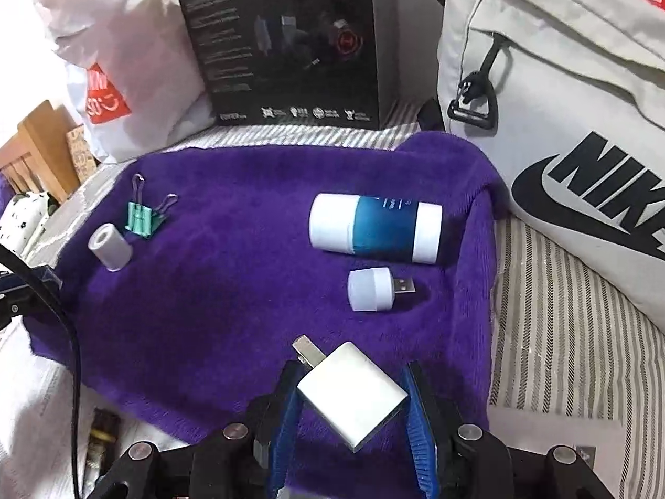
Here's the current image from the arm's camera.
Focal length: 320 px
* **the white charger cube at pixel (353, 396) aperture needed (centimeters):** 3.0
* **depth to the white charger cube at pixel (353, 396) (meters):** 0.102
